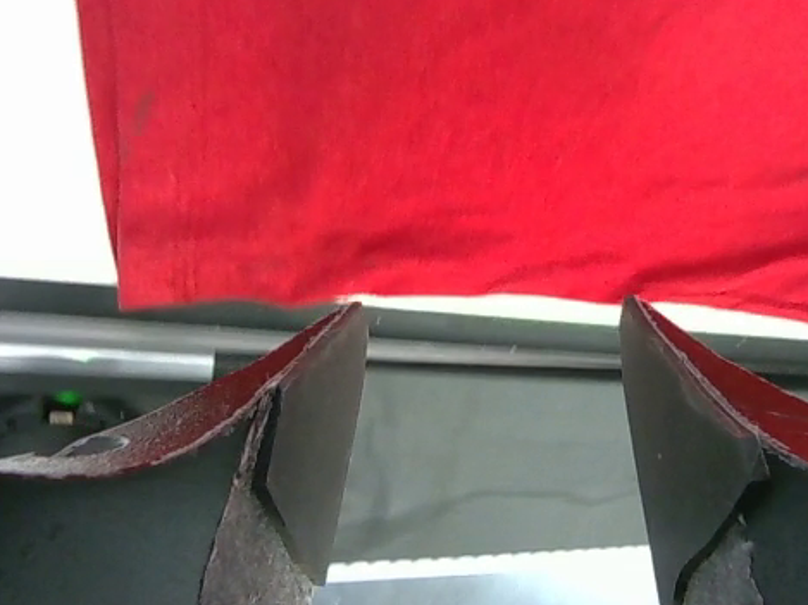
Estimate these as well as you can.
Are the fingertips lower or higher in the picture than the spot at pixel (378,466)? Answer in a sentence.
In the picture, the fingertips appear higher than the spot at pixel (378,466).

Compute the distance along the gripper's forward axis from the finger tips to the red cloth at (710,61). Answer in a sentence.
The along-axis distance from the fingertips to the red cloth at (710,61) works out to 13.1 cm.

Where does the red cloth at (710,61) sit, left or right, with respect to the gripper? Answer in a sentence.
To center on the red cloth at (710,61), the arm must translate right.

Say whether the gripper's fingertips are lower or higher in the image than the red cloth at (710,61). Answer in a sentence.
The gripper's fingertips are lower in the image.

